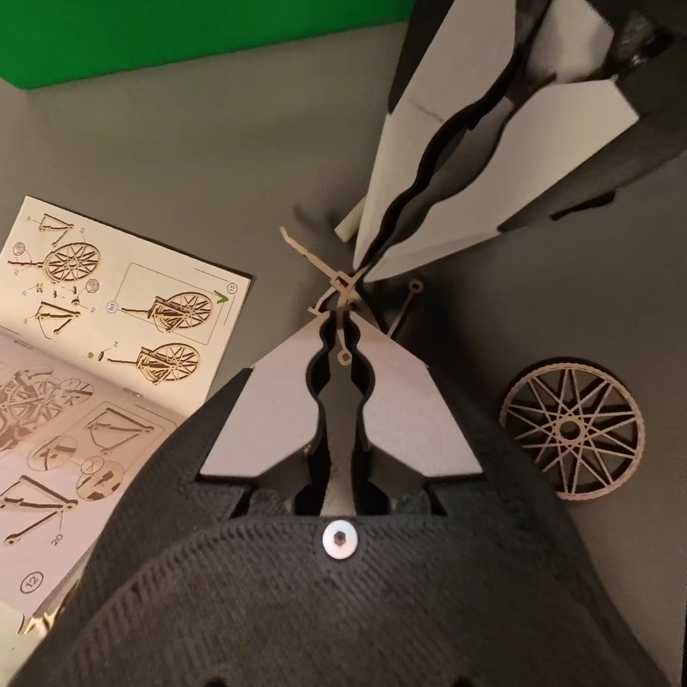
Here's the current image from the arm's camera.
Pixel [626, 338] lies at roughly 14.5 cm from the camera.
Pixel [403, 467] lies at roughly 6.6 cm from the camera.
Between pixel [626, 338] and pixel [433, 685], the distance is 17.6 cm.
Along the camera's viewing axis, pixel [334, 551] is 5.0 cm out.
